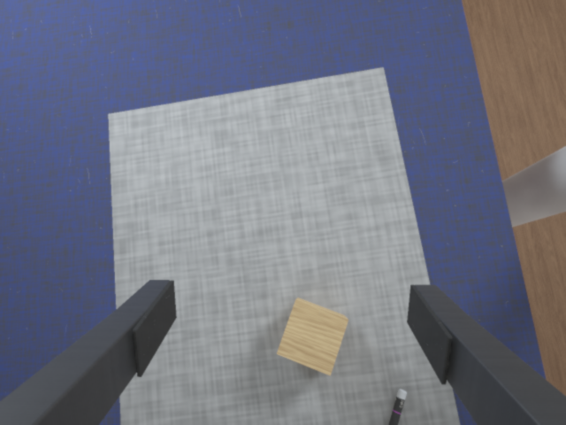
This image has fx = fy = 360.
Input: need distance pixel (136, 285) to the cube at (313, 336)
Use cm.
Output: It's about 23.8 centimetres.
Input: Can you tell how far pixel (322, 260) is from the camera? Use cm.
Output: Somewhere near 45.2 centimetres.
Input: What's the z-distance of pixel (290, 266) from the camera? Use cm.
Output: 45.4 centimetres.
Input: Distance, pixel (290, 266) to pixel (81, 142)? Use cm.
Output: Roughly 34.1 centimetres.
Input: Let me know how far beyond the cube at (313, 336) pixel (136, 285) sits along the viewing direction. Use cm.
Output: 8.6 centimetres more distance.
Input: Looking at this photo, is pixel (418, 196) or pixel (561, 85) farther from where the picture was taken?
Output: Pixel (561, 85) sits farther back.
Input: does pixel (81, 142) sit further than 100 centimetres away from the lens
Return a boolean.
Output: False
Input: depth from camera for pixel (71, 132)
Use cm.
Output: Approximately 51.7 centimetres.
